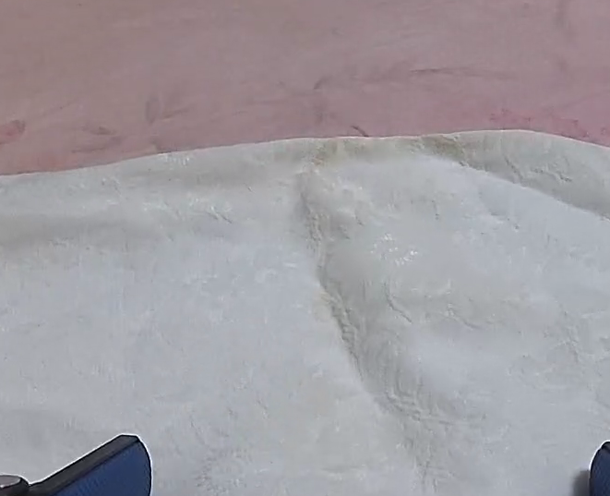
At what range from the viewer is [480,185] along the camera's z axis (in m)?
0.23

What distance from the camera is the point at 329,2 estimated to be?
50.0cm

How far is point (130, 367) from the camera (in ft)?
0.57

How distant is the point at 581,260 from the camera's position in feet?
0.66

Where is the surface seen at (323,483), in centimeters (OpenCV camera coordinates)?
(0.3, 4.9, 14.1)

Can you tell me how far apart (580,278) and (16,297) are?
0.17m

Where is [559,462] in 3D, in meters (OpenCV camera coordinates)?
(0.056, 0.048, 0.143)

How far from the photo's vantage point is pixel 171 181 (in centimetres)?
22.9

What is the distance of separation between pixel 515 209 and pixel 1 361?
6.47 inches

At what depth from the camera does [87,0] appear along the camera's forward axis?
0.54 m

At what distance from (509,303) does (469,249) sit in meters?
0.03

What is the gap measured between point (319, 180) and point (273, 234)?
29mm

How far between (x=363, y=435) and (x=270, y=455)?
0.02 meters

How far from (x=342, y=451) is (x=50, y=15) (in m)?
0.47

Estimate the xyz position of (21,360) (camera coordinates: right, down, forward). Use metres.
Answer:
(-0.076, 0.029, 0.174)

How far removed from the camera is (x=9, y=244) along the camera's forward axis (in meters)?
0.21

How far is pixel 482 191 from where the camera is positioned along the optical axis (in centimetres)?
23.0

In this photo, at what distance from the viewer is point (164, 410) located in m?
0.16
